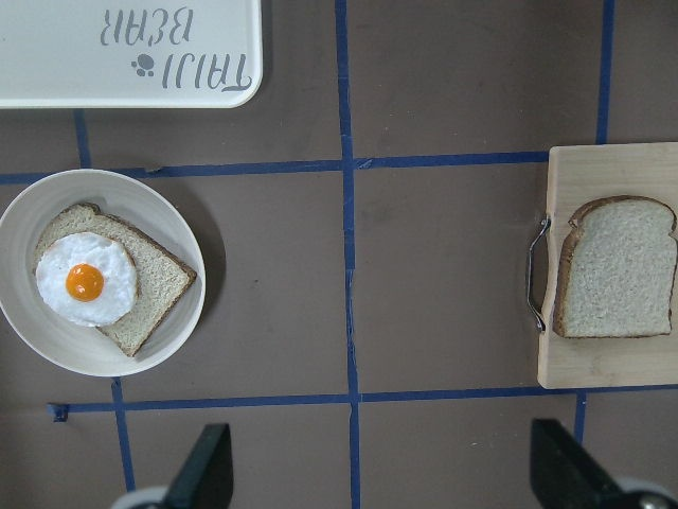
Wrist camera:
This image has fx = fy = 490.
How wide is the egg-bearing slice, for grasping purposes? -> 9.5 centimeters
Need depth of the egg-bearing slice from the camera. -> 45.3 centimeters
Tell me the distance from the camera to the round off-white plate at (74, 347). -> 48.3 centimeters
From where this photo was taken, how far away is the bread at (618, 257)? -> 45.7 centimeters
